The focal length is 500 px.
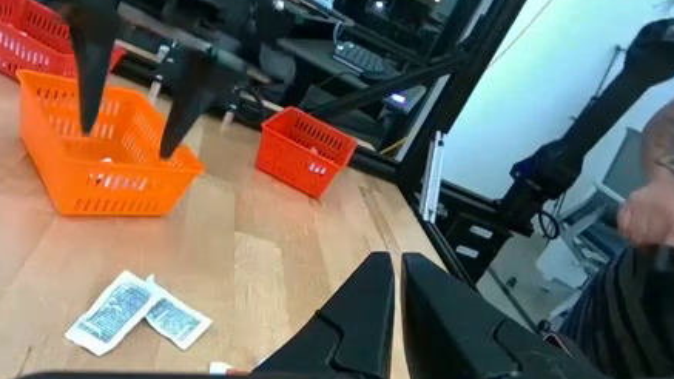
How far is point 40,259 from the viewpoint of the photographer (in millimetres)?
333

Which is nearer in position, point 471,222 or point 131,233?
point 131,233

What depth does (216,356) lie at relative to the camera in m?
0.329

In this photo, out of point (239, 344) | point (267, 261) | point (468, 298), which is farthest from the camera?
point (267, 261)

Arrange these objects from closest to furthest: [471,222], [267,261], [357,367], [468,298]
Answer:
[357,367]
[468,298]
[267,261]
[471,222]

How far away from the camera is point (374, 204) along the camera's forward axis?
2.420ft

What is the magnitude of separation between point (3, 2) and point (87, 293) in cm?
46.2

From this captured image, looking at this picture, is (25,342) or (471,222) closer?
(25,342)

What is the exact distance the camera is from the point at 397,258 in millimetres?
603

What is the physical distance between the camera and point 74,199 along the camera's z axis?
37.6 centimetres

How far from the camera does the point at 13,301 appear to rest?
11.55 inches

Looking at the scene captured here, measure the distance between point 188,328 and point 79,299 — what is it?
72 millimetres

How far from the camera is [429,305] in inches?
3.14

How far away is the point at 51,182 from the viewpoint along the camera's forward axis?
0.385 metres

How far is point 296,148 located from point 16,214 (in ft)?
1.072

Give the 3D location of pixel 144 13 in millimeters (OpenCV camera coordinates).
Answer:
(-112, -103, 288)

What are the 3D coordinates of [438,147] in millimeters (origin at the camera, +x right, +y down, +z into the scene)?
(154, -64, 755)

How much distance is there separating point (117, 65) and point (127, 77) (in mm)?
21

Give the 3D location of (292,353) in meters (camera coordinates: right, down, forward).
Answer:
(-0.006, 0.021, 0.063)

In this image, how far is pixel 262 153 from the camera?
25.06 inches

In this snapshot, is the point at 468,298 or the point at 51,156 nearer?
the point at 468,298

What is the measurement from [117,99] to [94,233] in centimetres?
16.2

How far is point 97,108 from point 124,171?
8.7 cm
